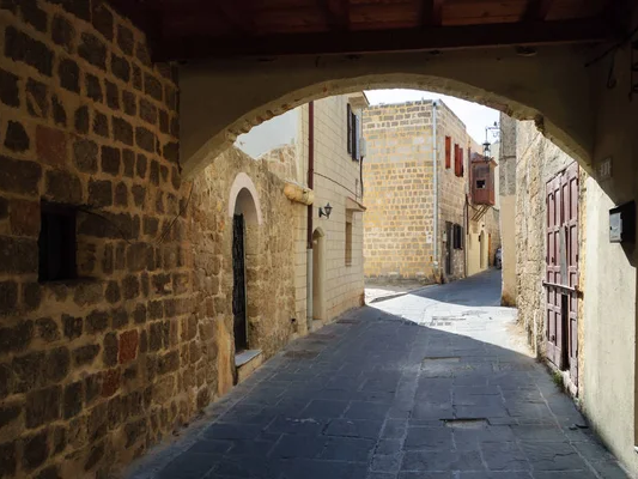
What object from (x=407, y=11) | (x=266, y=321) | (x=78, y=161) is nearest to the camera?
(x=78, y=161)

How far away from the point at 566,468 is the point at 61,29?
3.99 m

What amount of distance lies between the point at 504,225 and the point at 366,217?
825 centimetres

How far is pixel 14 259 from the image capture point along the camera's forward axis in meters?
2.70

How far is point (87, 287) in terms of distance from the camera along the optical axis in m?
3.36

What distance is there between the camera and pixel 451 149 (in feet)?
70.4

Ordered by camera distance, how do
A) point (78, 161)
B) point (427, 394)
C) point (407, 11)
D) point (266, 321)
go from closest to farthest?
point (78, 161) < point (407, 11) < point (427, 394) < point (266, 321)

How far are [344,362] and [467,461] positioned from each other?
3484 millimetres

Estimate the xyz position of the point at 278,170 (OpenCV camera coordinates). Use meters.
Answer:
(-0.61, -1.03, 8.62)

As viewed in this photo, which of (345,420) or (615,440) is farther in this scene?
(345,420)

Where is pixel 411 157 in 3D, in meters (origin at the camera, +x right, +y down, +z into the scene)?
(3.17, -2.82, 19.93)

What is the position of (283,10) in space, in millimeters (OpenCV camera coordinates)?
(-243, -1547, 3899)

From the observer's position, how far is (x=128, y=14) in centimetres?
384

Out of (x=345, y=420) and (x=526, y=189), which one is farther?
(x=526, y=189)

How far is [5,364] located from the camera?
262 centimetres

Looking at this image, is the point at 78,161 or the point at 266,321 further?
the point at 266,321

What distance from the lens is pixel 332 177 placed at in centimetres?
1155

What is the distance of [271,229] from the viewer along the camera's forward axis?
25.7ft

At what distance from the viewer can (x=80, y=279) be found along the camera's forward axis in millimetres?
3405

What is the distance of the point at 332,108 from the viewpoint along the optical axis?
11.7 meters

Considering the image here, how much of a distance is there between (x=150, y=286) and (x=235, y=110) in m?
1.51

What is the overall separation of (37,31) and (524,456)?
3924 mm

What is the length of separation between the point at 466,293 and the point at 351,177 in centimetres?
535
